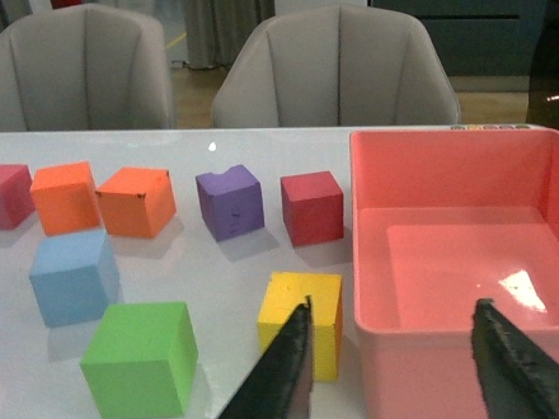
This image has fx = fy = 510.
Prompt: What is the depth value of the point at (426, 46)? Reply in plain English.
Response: The point at (426, 46) sits about 100.1 cm away.

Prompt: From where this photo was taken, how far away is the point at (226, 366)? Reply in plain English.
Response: Approximately 43.3 cm.

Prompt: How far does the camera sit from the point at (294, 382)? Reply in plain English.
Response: Roughly 7.8 cm from the viewpoint.

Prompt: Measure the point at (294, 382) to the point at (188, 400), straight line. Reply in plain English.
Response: About 35.6 cm.

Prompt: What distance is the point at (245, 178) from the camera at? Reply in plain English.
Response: The camera is 58.9 cm from the point at (245, 178).

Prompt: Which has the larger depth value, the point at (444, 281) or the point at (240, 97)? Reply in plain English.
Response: That would be the point at (240, 97).

